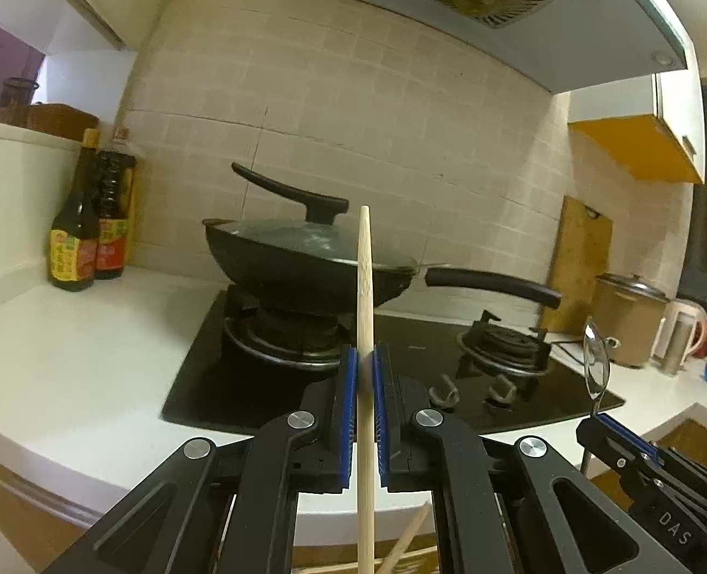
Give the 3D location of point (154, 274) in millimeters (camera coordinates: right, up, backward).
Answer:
(-437, 23, -639)

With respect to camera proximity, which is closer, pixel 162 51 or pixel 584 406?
pixel 584 406

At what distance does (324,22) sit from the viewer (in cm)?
61.6

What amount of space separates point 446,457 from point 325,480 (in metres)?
0.03

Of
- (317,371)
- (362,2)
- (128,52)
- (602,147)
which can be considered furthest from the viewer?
(602,147)

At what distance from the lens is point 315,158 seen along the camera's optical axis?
710 millimetres

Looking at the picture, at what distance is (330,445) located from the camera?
72 millimetres

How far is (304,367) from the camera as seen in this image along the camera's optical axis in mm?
418

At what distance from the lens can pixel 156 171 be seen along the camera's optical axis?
0.63 meters

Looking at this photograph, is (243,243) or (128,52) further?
(128,52)

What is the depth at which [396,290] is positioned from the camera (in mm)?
419

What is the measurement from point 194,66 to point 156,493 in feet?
2.72

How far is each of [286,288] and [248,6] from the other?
71.9cm

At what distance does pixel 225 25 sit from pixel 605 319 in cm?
126.9

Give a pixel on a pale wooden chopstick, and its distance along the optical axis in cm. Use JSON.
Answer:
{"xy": [365, 293], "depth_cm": 14.4}

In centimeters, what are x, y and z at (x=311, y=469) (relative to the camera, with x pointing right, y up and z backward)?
(-0.9, -4.0, -6.5)

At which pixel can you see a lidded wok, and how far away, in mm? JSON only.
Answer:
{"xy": [302, 261], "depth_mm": 348}

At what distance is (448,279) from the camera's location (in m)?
0.40

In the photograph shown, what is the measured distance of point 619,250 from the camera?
3.425ft

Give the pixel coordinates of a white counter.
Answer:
(69, 364)
